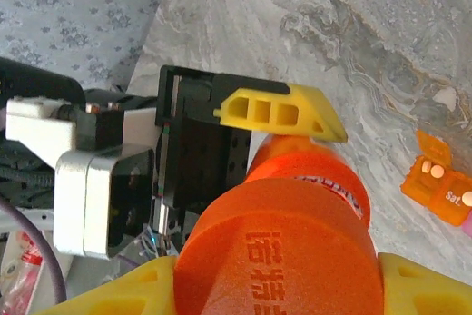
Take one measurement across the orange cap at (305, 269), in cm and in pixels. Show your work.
Actual size ≈ 4.4 cm
Opposite edges: (175, 269), (378, 269)
Size in the image = 378 − 175 = 203 px
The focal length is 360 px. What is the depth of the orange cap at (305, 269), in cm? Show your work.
Distance = focal length × actual size / size in the image = 360 × 4.4 / 203 = 7.8 cm
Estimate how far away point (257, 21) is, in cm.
47.5
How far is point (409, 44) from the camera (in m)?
0.34
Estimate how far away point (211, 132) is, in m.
0.21
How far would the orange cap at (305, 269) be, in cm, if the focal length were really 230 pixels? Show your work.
Distance = focal length × actual size / size in the image = 230 × 4.4 / 203 = 5.0 cm
